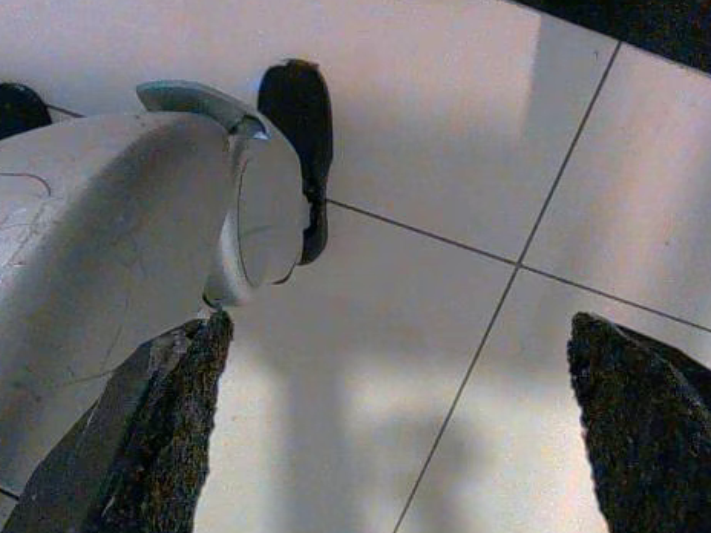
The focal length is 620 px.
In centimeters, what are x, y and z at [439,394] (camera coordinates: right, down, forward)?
(9.0, 13.9, 67.4)

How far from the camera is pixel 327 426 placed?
695 millimetres

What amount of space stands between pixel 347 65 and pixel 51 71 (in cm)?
28.2

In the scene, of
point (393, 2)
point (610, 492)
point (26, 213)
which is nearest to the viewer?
point (610, 492)

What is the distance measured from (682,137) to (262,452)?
1.804ft

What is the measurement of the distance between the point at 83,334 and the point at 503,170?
0.54 m

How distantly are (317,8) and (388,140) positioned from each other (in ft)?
0.45

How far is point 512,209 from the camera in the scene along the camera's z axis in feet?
2.03

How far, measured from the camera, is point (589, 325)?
0.360 ft

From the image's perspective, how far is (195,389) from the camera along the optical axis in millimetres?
94

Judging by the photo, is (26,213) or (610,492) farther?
(26,213)

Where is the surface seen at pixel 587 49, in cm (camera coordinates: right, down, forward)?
(21.3, -19.9, 57.1)

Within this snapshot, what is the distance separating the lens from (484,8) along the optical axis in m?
0.57

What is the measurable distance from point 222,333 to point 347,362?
57.8 cm

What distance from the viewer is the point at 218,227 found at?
8.78 inches

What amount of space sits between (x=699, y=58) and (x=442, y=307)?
13.19 inches

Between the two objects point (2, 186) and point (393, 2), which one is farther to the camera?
point (393, 2)

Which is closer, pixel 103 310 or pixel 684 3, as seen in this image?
pixel 103 310

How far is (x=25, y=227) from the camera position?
12.6cm

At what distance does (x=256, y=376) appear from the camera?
687mm

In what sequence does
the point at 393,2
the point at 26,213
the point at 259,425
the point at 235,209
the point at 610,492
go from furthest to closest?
the point at 259,425 > the point at 393,2 > the point at 235,209 > the point at 26,213 > the point at 610,492

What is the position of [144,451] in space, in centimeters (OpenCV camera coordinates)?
(-2.6, 2.3, 7.5)

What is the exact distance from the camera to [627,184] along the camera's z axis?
612mm
